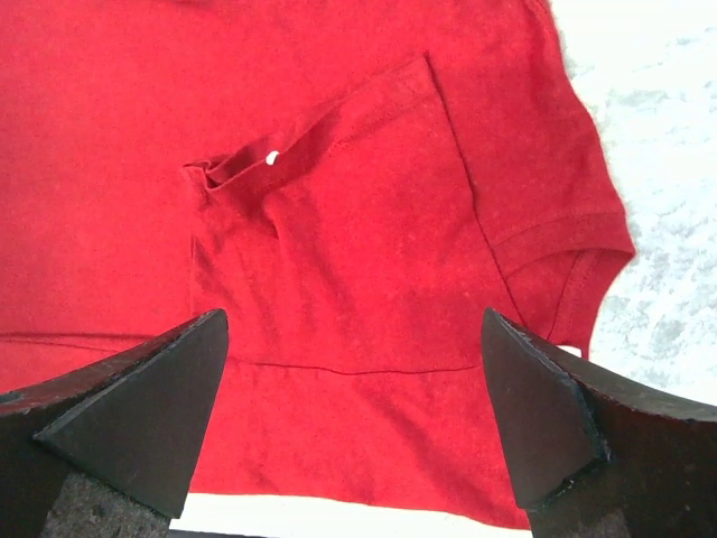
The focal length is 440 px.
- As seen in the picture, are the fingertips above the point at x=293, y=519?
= yes
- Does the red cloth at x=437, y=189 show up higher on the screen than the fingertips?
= yes
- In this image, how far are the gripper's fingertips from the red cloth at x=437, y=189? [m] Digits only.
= 0.134
